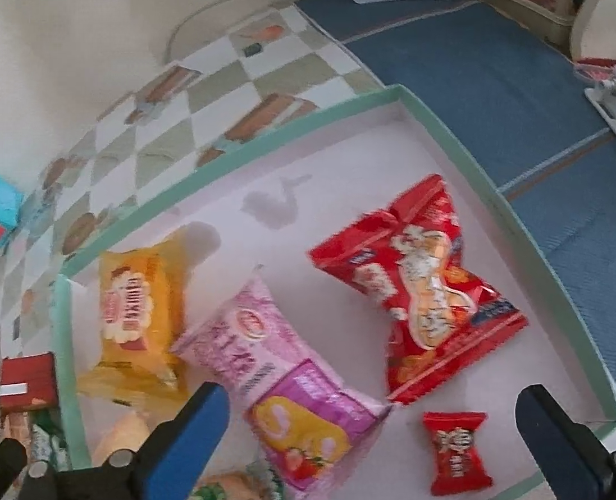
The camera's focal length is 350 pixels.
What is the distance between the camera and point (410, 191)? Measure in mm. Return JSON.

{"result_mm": 155}

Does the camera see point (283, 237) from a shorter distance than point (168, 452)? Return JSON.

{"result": false}

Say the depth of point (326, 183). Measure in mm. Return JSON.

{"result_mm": 217}

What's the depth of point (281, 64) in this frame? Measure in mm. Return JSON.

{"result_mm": 302}

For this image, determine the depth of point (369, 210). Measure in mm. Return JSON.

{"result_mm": 199}

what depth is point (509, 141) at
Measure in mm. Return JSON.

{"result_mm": 198}

